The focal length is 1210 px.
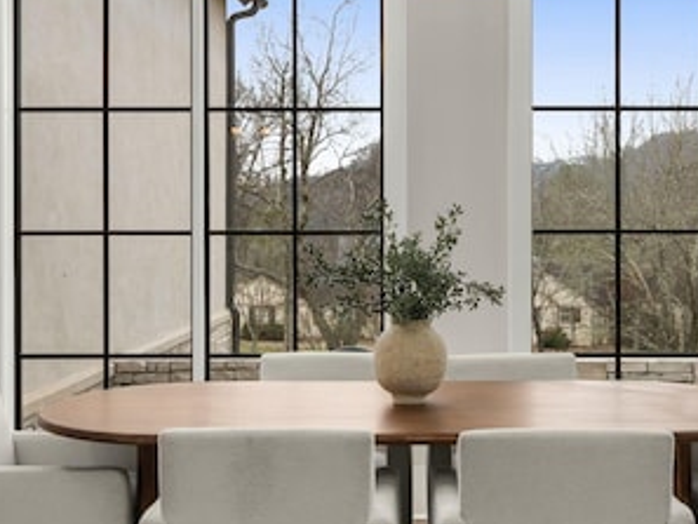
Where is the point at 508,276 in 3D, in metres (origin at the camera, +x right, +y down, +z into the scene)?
(0.68, 0.06, 5.09)

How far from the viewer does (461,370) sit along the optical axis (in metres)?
4.25

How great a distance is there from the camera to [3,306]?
5.18 metres

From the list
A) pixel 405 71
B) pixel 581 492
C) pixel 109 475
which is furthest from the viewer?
pixel 405 71

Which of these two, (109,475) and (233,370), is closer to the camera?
(109,475)

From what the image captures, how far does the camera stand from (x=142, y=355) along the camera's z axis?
532cm

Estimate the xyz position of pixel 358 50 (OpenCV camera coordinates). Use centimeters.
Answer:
(4, -91, 522)

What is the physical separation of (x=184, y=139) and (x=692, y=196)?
2.21 metres

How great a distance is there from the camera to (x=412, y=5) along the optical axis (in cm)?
511

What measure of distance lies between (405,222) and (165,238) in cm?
105

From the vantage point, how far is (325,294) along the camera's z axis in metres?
5.22

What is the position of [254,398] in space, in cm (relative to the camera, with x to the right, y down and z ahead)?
(-28, 41, 364)

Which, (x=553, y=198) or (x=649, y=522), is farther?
(x=553, y=198)

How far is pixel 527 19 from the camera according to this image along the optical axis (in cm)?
509

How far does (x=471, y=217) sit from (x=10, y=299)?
1996 millimetres

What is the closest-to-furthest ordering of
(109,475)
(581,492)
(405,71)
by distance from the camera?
(581,492) → (109,475) → (405,71)

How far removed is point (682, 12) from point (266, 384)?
2551 millimetres

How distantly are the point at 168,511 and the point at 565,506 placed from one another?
879 mm

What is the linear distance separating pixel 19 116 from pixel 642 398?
309 cm

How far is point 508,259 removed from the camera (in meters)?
5.09

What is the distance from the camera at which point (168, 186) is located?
5.31 m

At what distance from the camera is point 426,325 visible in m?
3.52

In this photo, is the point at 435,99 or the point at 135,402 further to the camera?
the point at 435,99
